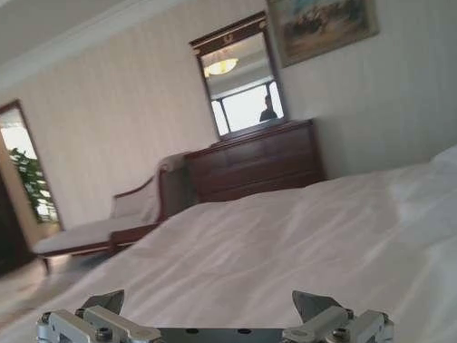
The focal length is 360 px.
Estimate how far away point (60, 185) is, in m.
4.482
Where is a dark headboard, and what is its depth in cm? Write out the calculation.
Position in the image: (278, 158)
Edges: (192, 180), (318, 148)
Apparent size = √((318 − 192)² + (180 − 148)²) = 130 px
Actual size ≈ 113.8 cm
Distance from the camera = focal length × actual size ÷ apparent size = 360 × 113.8 ÷ 130 = 315.1 cm
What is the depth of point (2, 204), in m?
4.832
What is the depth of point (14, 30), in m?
3.506
